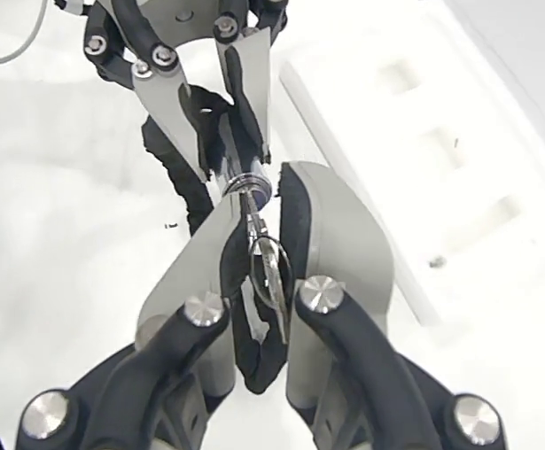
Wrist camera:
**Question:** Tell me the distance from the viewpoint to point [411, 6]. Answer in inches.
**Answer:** 17.7

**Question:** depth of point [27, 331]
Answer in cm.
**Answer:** 38.1

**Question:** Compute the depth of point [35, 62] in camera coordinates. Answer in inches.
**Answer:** 16.9

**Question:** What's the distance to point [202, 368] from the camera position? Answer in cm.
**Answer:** 8.6

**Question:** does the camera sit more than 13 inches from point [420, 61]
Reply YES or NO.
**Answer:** YES.

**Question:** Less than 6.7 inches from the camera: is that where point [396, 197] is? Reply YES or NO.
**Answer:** NO.

